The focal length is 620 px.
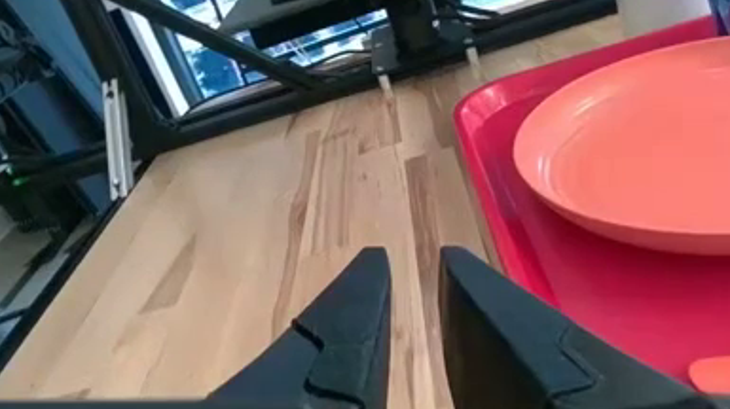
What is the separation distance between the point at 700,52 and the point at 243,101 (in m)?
0.54

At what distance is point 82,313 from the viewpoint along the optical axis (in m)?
0.49

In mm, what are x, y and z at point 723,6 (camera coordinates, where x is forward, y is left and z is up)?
(474, -282, 156)

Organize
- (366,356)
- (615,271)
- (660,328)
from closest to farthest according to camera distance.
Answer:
(366,356), (660,328), (615,271)

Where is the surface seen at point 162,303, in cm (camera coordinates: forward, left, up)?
(46.8, 15.4, -7.5)

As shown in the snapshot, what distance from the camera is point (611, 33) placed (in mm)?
653

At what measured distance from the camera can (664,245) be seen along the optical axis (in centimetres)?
30.4

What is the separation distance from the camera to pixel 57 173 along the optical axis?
0.81 meters

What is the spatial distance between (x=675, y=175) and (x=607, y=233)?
0.10 meters

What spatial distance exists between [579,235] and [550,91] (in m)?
0.23

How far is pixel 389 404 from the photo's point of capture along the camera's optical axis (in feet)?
1.03

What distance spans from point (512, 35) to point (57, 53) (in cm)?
281.8

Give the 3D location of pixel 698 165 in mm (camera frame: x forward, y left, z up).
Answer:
(393, -214, 25)

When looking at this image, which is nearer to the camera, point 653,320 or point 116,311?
point 653,320

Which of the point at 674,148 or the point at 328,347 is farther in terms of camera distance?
the point at 674,148

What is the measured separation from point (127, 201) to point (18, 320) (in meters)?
0.20

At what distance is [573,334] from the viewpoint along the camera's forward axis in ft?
0.24

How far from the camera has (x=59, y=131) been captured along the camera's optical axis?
9.351 ft

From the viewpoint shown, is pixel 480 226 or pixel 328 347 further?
pixel 480 226

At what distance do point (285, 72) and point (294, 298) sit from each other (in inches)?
15.29

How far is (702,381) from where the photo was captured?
0.26m

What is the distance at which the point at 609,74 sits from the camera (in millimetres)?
479

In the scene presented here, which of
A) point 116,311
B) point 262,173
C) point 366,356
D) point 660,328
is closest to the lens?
point 366,356
